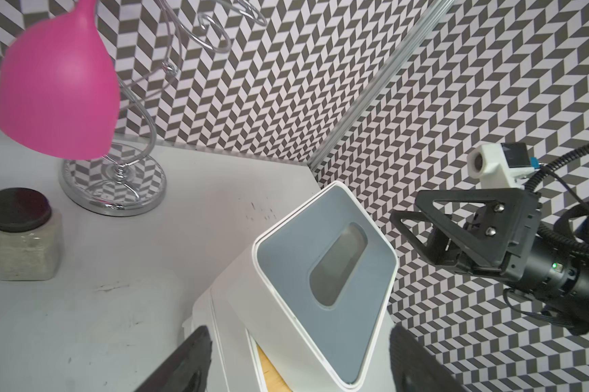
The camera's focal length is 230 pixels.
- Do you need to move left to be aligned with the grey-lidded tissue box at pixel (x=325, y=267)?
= Nope.
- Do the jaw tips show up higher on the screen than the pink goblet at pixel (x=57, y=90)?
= Nope.
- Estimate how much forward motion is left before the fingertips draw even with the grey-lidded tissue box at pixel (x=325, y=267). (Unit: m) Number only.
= 0.105
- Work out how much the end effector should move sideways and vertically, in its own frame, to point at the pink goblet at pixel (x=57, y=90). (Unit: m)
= left by 0.191, up by 0.079
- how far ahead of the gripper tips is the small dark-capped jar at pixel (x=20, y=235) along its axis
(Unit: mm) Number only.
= 125
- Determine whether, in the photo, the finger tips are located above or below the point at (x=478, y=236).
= Below.
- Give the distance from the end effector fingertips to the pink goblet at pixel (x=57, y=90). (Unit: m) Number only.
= 0.253
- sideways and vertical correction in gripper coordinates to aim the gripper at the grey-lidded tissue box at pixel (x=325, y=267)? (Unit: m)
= right by 0.038, down by 0.064
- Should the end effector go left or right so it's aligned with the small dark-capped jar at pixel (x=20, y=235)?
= left
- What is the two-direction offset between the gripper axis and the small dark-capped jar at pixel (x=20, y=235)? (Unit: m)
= left by 0.264, down by 0.043
